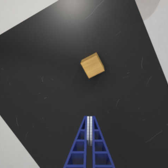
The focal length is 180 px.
Distance of the cube near (92, 65) from the lens?
A. 20.6 centimeters
B. 12.2 centimeters
C. 34.8 centimeters
A
Is the separation between the spot at (40, 75) and the camera under 10 centimeters?
A. No
B. Yes
A
Can you tell how far the spot at (33, 25) is from the camera?
A. 32.5 centimeters
B. 21.6 centimeters
B
From the camera's point of view, how much farther is the spot at (33, 78) than the spot at (154, 3)?
A. 7.0 centimeters
B. 2.2 centimeters
C. 12.4 centimeters
D. 4.0 centimeters
D
how far apart the spot at (54, 136) and the cube near (92, 65)
A. 22.6 centimeters
B. 12.9 centimeters
C. 7.3 centimeters
D. 4.1 centimeters
B
In this image, which is closer: the spot at (24, 142) or the spot at (56, 26)?
A. the spot at (56, 26)
B. the spot at (24, 142)
A
Estimate depth: the spot at (54, 136).
A. 56.4 centimeters
B. 26.8 centimeters
C. 12.7 centimeters
B
Could you work out the distance between the spot at (24, 142) and the spot at (154, 3)?
A. 51.5 centimeters
B. 103.1 centimeters
C. 25.7 centimeters
C
